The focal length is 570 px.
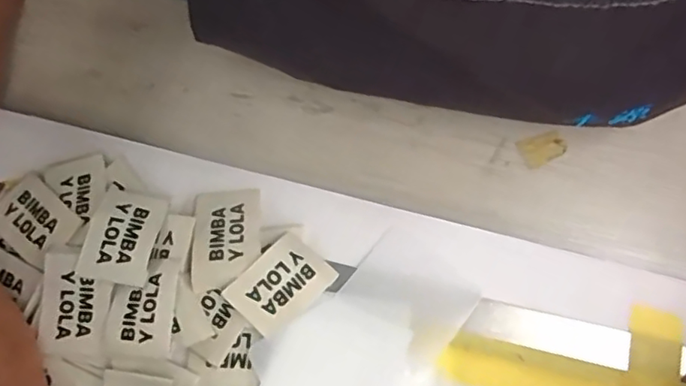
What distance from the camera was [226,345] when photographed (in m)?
0.278

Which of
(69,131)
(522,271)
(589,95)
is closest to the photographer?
(589,95)

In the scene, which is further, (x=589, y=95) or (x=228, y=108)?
(x=228, y=108)

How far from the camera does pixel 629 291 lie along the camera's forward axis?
28.6cm

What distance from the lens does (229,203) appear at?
0.982 feet

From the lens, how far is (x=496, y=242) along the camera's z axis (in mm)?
303

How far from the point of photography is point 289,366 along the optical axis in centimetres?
27.2

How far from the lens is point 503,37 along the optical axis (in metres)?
0.251

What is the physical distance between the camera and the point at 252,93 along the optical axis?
34.5cm

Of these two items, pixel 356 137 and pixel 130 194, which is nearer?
pixel 130 194

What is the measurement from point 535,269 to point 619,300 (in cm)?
4.2

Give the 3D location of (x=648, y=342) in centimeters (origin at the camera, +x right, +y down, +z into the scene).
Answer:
(14.6, 7.1, 27.2)

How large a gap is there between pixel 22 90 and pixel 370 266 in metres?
0.243

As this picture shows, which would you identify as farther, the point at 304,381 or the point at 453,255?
the point at 453,255

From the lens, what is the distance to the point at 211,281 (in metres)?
0.276

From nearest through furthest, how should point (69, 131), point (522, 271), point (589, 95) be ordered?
point (589, 95) → point (522, 271) → point (69, 131)

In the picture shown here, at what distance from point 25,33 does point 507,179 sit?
0.317 meters

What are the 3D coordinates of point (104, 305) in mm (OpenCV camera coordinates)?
(-117, 55, 280)

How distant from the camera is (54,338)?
27.9cm

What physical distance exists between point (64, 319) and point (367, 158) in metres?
0.180

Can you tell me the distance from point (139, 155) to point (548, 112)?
0.218 meters

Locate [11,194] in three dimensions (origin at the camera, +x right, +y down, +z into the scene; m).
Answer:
(-0.178, 0.001, 0.306)

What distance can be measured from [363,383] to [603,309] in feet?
0.410
